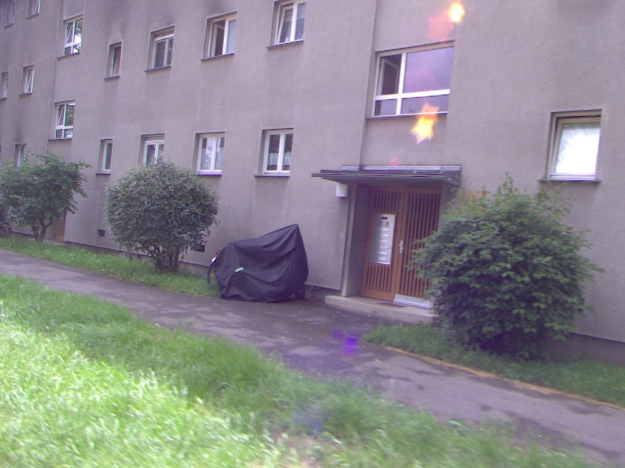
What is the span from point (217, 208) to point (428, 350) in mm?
7752

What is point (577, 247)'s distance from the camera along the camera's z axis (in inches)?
243

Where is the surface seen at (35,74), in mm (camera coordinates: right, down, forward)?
(-9815, -5473, 20548)

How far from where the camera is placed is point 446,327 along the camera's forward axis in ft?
24.3

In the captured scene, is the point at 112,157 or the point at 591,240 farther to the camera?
the point at 112,157

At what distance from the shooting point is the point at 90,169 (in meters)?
17.3

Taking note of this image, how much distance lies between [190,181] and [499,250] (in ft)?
23.8

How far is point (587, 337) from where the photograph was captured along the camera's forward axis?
7.22m

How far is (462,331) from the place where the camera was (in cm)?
671

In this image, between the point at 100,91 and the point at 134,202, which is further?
the point at 100,91

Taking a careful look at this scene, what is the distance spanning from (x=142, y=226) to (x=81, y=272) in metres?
1.91

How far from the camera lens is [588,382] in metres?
5.53

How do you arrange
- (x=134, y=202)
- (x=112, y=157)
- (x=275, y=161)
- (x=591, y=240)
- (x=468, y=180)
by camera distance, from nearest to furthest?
(x=591, y=240)
(x=468, y=180)
(x=134, y=202)
(x=275, y=161)
(x=112, y=157)

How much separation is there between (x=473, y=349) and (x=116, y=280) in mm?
7159

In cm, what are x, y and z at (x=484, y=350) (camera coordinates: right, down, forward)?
(226, 147, 685)

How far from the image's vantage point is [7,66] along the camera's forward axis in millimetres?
22371

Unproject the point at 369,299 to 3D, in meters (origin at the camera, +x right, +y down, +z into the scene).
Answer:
(1.13, 1.24, 10.47)

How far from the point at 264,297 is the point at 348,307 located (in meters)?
1.54

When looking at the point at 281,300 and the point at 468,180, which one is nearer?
the point at 468,180

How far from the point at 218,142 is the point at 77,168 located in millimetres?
5326

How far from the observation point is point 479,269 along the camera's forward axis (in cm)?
610

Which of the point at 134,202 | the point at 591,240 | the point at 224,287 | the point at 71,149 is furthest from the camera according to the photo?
the point at 71,149

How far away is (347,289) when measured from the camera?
10.3m
